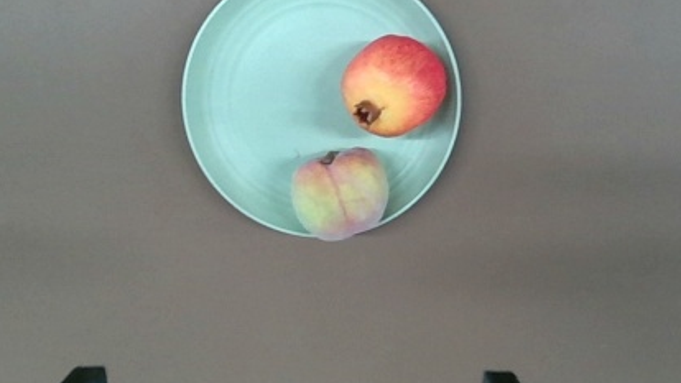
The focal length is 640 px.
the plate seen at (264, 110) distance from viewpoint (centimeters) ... 54
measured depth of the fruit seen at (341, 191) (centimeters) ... 48
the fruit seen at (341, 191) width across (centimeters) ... 7
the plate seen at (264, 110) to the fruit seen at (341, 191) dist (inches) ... 4
